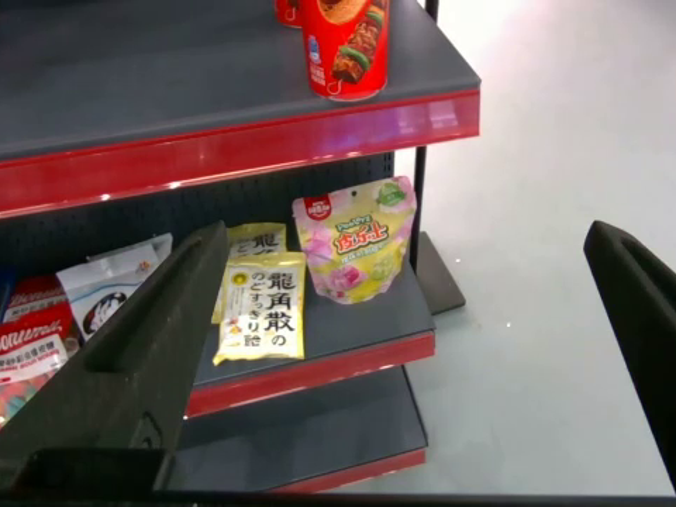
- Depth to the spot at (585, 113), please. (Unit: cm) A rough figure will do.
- roughly 198 centimetres
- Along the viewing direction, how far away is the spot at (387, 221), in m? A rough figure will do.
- roughly 0.68 metres
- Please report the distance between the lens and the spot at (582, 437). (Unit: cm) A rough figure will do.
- roughly 117 centimetres
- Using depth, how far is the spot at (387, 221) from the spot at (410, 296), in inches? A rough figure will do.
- roughly 7 inches
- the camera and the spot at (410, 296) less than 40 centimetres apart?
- no
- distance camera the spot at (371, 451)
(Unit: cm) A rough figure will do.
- roughly 103 centimetres
